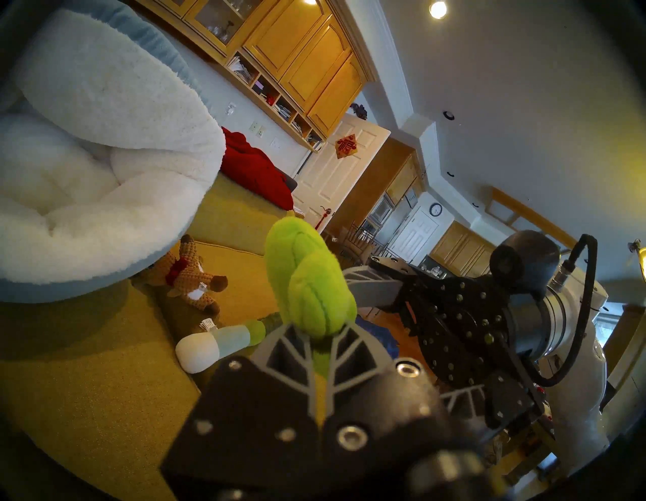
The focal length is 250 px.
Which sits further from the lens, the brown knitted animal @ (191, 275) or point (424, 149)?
Point (424, 149)
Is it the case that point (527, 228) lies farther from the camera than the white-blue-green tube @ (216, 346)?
Yes
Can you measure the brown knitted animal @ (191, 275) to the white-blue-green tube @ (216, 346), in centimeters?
13.0cm
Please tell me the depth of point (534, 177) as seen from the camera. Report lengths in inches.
99.1in
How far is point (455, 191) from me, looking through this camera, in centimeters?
464.2cm
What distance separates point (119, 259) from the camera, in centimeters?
25.1cm
